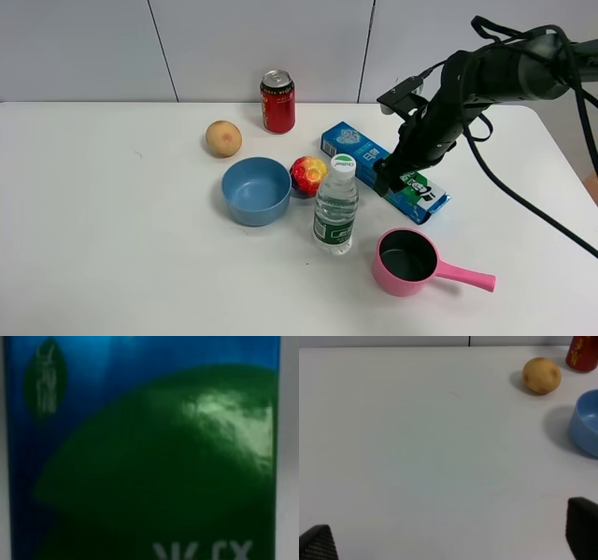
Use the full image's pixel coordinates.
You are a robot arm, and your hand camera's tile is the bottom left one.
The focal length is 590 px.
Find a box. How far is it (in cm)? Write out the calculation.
Position in the image: (143, 463)
Opposite edges: (9, 453), (276, 453)
Apparent span = 276 - 9 = 267 px
Real span: about 5.2 cm
Depth = focal length * real span / apparent span = 590 * 5.2 / 267 = 11.5 cm
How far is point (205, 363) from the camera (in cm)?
11.2
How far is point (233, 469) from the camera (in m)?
0.116
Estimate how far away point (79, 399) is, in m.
0.113
